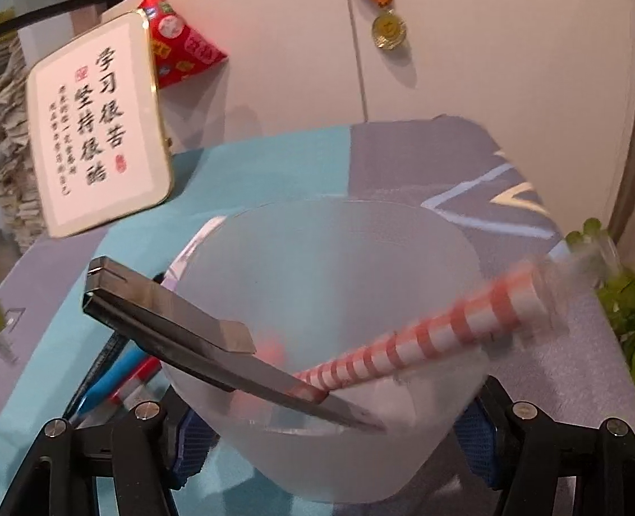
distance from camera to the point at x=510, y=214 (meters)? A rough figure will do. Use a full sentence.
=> Measured from the camera, the point at x=510, y=214 is 0.23 m away.
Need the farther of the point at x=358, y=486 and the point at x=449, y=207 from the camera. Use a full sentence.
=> In this photo, of the point at x=358, y=486 and the point at x=449, y=207, the more distant one is the point at x=449, y=207.
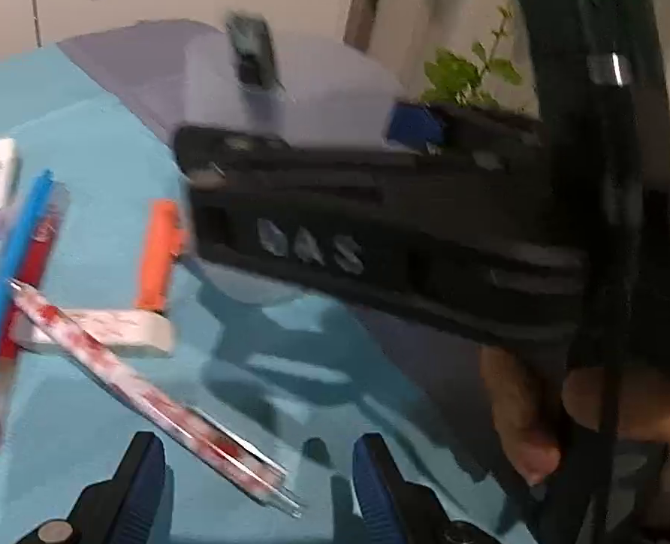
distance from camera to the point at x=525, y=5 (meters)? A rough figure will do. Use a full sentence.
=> Measured from the camera, the point at x=525, y=5 is 0.06 m away.
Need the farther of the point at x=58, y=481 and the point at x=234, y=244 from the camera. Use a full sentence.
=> In this photo, of the point at x=58, y=481 and the point at x=234, y=244, the more distant one is the point at x=58, y=481.
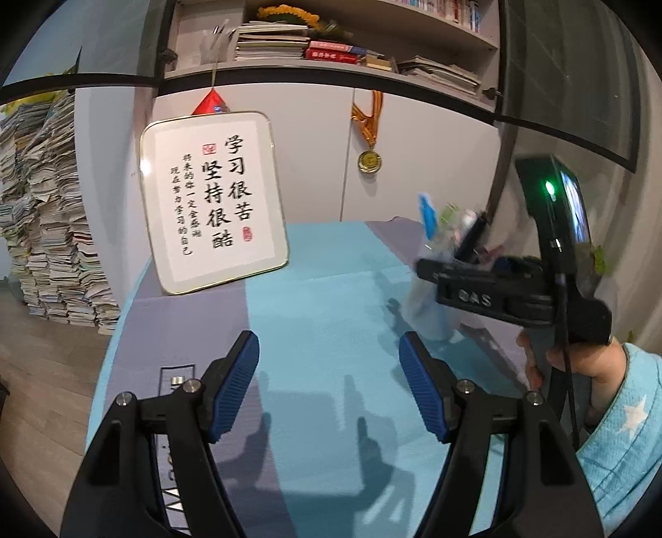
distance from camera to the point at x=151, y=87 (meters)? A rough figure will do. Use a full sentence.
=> Measured from the camera, the point at x=151, y=87 is 0.38 m away.
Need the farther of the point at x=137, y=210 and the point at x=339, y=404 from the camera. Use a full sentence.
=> In this photo, of the point at x=137, y=210 and the point at x=339, y=404, the more distant one is the point at x=137, y=210.
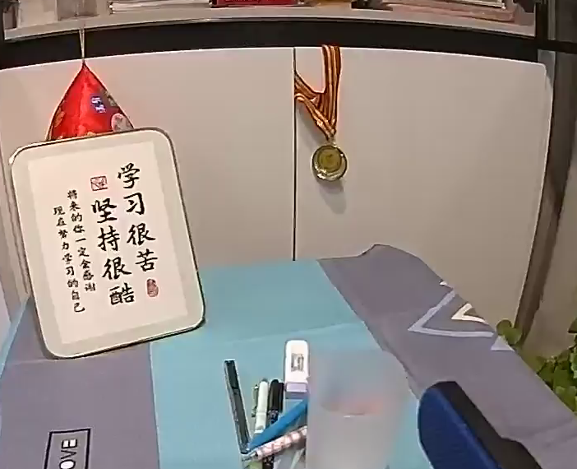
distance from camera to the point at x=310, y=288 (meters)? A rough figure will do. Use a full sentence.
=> Measured from the camera, the point at x=310, y=288 is 0.68 m away.
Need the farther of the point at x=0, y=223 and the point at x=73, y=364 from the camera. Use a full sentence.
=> In this photo, of the point at x=0, y=223 and the point at x=73, y=364, the more distant one is the point at x=0, y=223.
